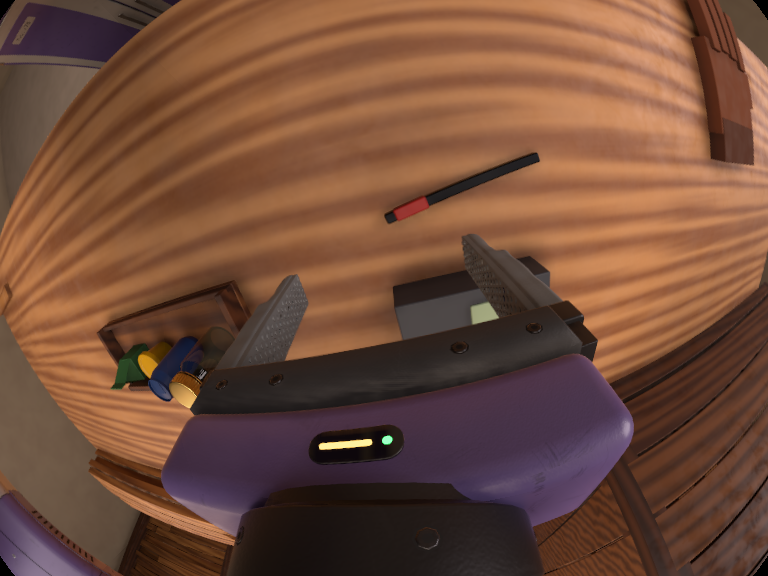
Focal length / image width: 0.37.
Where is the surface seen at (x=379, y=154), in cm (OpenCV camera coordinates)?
(-0.4, -13.2, 25.8)

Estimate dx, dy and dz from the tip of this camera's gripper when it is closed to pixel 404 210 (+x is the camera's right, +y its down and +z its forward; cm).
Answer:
(2.2, -6.5, 8.6)

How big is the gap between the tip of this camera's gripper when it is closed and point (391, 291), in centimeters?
14.1

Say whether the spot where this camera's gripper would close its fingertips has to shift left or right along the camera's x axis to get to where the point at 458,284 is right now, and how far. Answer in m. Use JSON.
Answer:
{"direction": "right", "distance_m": 0.079}

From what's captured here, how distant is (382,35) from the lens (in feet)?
0.657

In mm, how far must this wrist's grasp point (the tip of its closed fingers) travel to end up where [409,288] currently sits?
123

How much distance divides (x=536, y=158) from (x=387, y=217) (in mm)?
173

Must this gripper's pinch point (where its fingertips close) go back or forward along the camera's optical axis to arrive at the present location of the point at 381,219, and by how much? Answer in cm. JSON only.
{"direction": "forward", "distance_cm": 10.2}

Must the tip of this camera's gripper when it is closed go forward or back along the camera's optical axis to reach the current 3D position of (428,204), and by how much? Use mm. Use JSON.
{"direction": "forward", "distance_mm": 85}

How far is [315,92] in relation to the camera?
0.227 m

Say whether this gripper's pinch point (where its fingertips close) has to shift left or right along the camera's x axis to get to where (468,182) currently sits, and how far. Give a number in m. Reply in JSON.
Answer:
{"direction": "right", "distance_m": 0.086}

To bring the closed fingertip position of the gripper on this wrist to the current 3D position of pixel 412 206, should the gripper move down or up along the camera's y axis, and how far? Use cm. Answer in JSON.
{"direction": "up", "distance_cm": 6.9}

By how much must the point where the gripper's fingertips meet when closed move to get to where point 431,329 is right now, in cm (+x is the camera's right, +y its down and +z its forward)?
(5.1, 5.4, 10.3)

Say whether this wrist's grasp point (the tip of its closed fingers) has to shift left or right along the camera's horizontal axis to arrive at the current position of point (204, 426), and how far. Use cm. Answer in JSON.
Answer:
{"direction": "left", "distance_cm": 4.6}

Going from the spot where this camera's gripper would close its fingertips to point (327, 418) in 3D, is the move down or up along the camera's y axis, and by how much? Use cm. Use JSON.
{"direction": "down", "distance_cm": 3.9}

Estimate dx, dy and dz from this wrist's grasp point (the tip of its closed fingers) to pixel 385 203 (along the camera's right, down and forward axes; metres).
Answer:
(0.003, -0.075, 0.095)

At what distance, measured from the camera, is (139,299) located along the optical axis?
0.328 m

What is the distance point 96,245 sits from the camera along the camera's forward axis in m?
0.284
